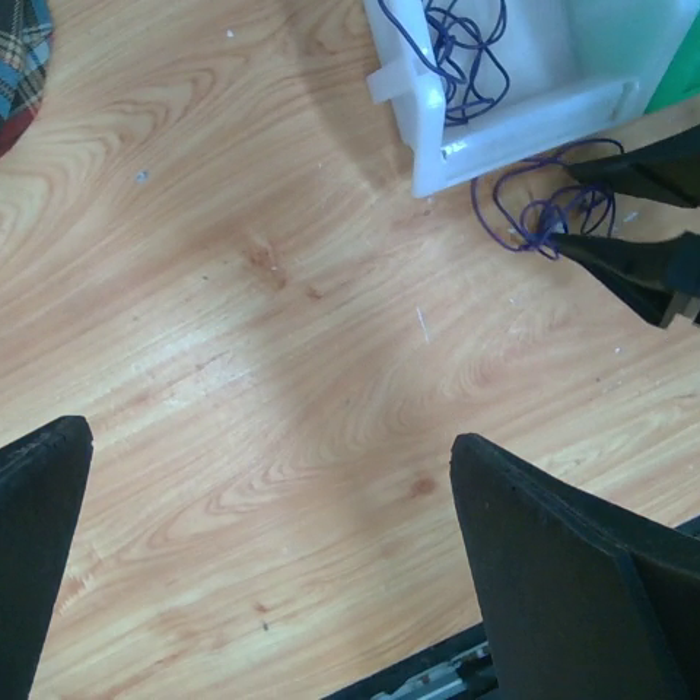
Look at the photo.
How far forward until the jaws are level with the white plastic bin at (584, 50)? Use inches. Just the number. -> 9.6
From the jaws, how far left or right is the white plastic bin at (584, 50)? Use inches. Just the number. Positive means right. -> +6.1
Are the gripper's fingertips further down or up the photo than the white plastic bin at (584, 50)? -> down
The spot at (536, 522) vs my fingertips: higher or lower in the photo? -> lower
